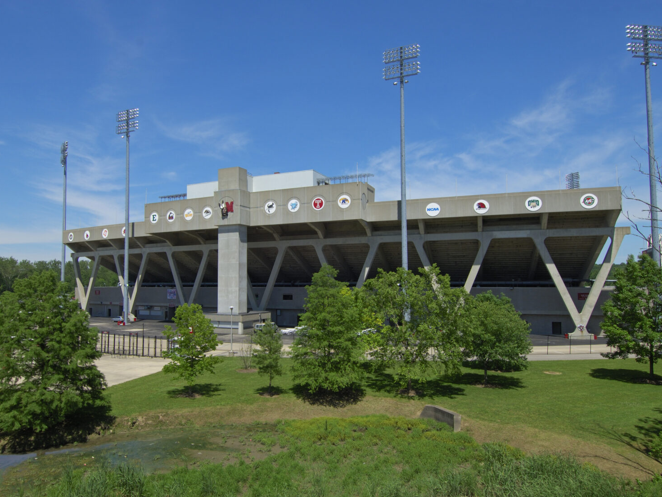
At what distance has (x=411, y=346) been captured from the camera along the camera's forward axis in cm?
2480

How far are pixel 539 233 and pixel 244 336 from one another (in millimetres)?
31146

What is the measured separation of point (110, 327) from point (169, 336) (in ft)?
127

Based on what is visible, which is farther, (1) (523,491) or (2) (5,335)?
(2) (5,335)

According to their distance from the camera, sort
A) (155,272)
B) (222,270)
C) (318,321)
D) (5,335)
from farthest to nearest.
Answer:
(155,272) → (222,270) → (318,321) → (5,335)

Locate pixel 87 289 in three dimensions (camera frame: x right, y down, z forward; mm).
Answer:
(-42645, 7111, 76977)

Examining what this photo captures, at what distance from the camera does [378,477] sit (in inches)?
563

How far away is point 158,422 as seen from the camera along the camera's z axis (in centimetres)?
2167

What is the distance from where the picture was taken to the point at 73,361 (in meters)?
19.0

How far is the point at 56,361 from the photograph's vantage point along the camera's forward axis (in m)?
18.9

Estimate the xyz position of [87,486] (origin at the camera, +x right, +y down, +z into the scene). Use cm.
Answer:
(-721, 705, 1290)

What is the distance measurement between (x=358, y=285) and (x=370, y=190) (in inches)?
412

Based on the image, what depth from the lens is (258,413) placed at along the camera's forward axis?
2283 cm

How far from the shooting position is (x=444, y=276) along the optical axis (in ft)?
82.0

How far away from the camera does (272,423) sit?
21.8 meters

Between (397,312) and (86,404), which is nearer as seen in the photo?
(86,404)

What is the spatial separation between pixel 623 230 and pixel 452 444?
118 ft

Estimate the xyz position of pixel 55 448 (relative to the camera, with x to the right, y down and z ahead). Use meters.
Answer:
(-11.91, 8.63, 18.75)

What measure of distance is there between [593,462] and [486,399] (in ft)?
27.4

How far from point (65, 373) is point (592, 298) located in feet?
147

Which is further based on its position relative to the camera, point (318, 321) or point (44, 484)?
point (318, 321)

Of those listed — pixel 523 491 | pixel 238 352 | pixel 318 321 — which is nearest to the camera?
pixel 523 491

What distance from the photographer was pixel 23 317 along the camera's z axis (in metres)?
19.0
